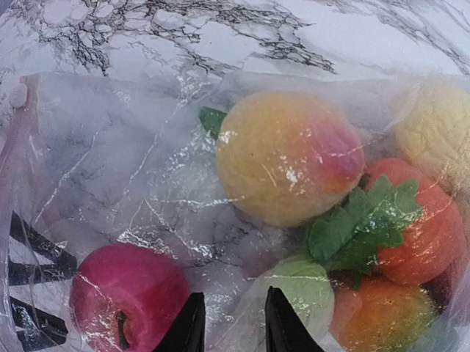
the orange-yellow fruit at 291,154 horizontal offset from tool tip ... 0.9in right
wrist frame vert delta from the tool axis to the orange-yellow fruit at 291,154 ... 1.9in up
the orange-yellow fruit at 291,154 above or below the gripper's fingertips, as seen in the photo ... above
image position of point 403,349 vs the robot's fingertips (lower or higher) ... lower
